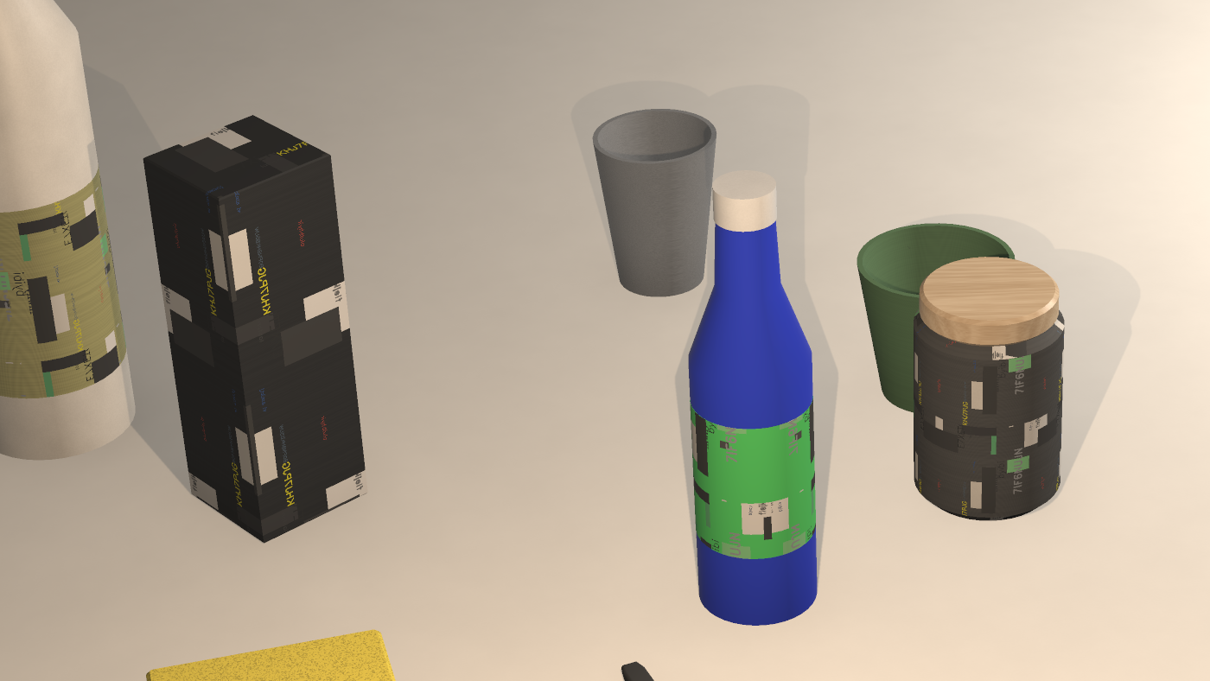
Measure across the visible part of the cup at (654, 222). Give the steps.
Actual size ~ 11.3 cm
Edge pixels: (654, 109), (654, 296)
Size in the image = 296 - 109 = 187 px
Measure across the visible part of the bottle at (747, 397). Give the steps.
Actual size ~ 5.9 cm
Edge pixels: (690, 399), (812, 396)
Size in the image = sqrt((812 - 690)**2 + (399 - 396)**2) = 122 px
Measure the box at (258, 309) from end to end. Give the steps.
Actual size ~ 21.8 cm
Edge pixels: (231, 123), (290, 529)
Size in the image = sqrt((290 - 231)**2 + (529 - 123)**2) = 410 px
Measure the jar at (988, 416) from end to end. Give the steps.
Actual size ~ 13.7 cm
Edge pixels: (988, 257), (988, 520)
Size in the image = 520 - 257 = 263 px
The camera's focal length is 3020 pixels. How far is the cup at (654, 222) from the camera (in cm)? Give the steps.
Depth = focal length * actual size / size in the image = 3020 * 11.3 / 187 = 182.5 cm
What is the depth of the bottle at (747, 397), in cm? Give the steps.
Depth = focal length * actual size / size in the image = 3020 * 5.9 / 122 = 146.0 cm
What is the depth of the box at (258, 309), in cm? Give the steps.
Depth = focal length * actual size / size in the image = 3020 * 21.8 / 410 = 160.6 cm
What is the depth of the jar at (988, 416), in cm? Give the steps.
Depth = focal length * actual size / size in the image = 3020 * 13.7 / 263 = 157.3 cm
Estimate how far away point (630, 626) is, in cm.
150.8
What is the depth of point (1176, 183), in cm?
189.1
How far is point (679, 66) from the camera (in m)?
2.08
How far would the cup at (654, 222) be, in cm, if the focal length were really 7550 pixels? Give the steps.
Depth = focal length * actual size / size in the image = 7550 * 11.3 / 187 = 456.2 cm
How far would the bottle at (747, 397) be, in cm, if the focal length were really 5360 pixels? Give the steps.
Depth = focal length * actual size / size in the image = 5360 * 5.9 / 122 = 259.2 cm
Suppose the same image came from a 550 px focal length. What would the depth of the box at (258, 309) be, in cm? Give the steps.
Depth = focal length * actual size / size in the image = 550 * 21.8 / 410 = 29.2 cm
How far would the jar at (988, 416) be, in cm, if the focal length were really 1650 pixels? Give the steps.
Depth = focal length * actual size / size in the image = 1650 * 13.7 / 263 = 86.0 cm
